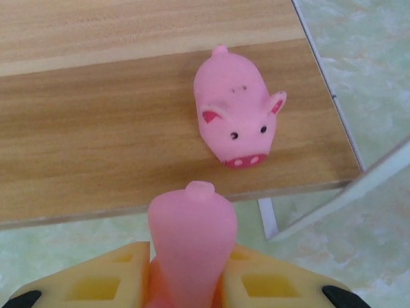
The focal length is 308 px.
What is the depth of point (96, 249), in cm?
27.5
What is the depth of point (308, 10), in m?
0.388
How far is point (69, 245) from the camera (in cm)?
27.8
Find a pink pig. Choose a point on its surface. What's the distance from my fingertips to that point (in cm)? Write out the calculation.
Where the fingertips would meet: at (181, 256), depth ≈ 9.3 cm
Pink pig: at (193, 234), depth ≈ 7.3 cm
Ahead = object depth - fingertip depth = 7.3 - 9.3 = -2.0 cm
Right of the fingertips ≈ 0.3 cm
Down from the fingertips ≈ -1.3 cm
Distance = sqrt(ahead^2 + right^2 + down^2) = sqrt((-2.0)^2 + 0.3^2 + (-1.3)^2) = 2.4 cm
